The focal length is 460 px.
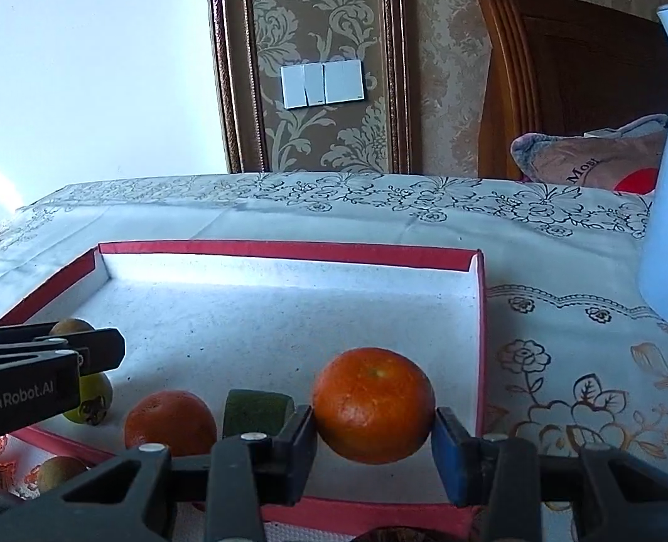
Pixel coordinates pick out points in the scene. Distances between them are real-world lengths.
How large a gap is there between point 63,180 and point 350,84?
25.73 inches

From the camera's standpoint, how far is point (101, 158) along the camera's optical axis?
35.12 inches

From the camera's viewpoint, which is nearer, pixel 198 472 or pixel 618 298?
pixel 198 472

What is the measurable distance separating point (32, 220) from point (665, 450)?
2.585 feet

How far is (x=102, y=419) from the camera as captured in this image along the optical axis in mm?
227

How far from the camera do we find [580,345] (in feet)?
0.814

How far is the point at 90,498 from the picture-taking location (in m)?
0.068

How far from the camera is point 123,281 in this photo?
377 mm

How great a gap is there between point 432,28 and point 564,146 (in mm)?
425

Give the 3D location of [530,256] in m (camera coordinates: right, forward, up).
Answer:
(0.157, 0.353, 0.013)

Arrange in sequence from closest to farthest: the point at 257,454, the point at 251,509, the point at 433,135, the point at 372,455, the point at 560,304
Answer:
the point at 251,509 < the point at 257,454 < the point at 372,455 < the point at 560,304 < the point at 433,135

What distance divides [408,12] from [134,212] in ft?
2.542

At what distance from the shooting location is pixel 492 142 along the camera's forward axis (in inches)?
43.95

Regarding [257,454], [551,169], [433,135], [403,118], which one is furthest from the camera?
[433,135]

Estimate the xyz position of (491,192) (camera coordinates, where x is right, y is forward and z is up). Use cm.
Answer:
(17.4, 49.8, 8.9)

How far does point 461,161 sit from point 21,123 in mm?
1075

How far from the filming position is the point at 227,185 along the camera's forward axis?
2.033 ft

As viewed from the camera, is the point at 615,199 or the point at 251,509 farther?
the point at 615,199

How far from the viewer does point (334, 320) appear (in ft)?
0.962

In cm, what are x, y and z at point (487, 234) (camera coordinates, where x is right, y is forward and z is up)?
(13.4, 39.4, 3.3)

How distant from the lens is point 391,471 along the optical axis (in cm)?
18.9

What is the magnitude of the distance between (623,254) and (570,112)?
93.2cm

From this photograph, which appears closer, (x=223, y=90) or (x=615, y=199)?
(x=615, y=199)
